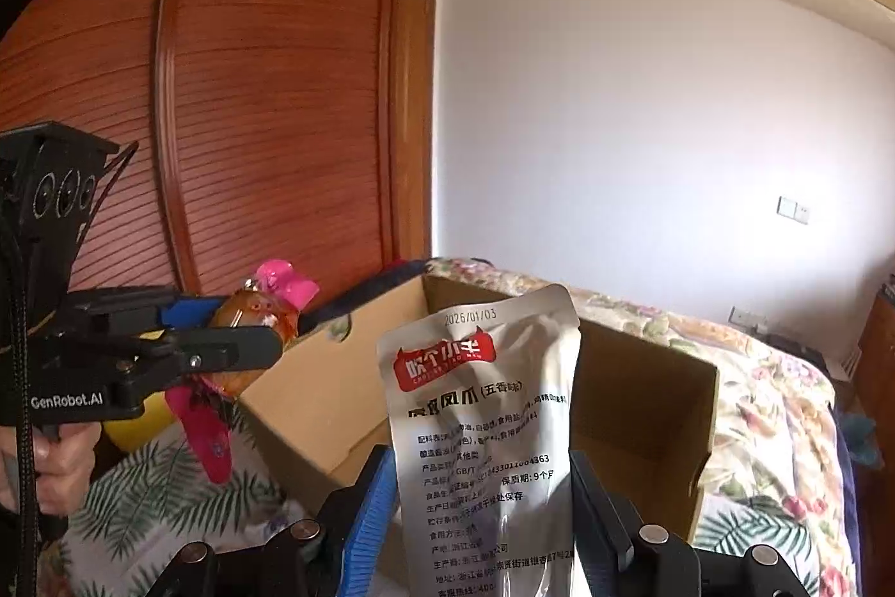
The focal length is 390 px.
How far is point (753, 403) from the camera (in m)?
0.81
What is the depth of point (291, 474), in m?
0.24
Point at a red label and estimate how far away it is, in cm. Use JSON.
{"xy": [422, 366], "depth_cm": 12.9}
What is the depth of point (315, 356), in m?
0.31
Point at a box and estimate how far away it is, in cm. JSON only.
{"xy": [642, 415], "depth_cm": 33.2}
